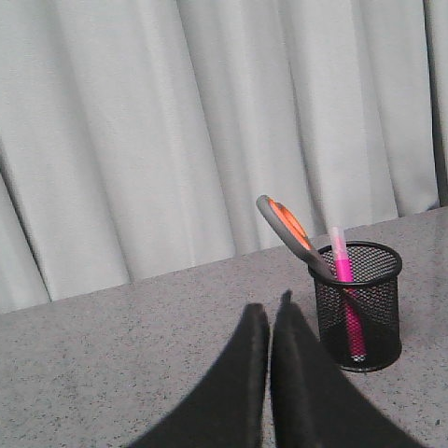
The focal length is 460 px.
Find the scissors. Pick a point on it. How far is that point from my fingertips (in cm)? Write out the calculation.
Where the fingertips would meet: pixel (269, 336), depth ≈ 11.6 cm
Scissors: pixel (284, 223), depth ≈ 40.8 cm
Ahead = object depth − fingertip depth = 40.8 − 11.6 = 29.2 cm
Right of the fingertips ≈ 1.2 cm
Down from the fingertips ≈ -1.7 cm
Distance = √(ahead² + right² + down²) = √(29.2² + 1.2² + (-1.7)²) = 29.3 cm
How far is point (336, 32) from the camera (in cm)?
64.6
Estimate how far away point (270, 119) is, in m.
0.655
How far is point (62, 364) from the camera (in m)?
0.499
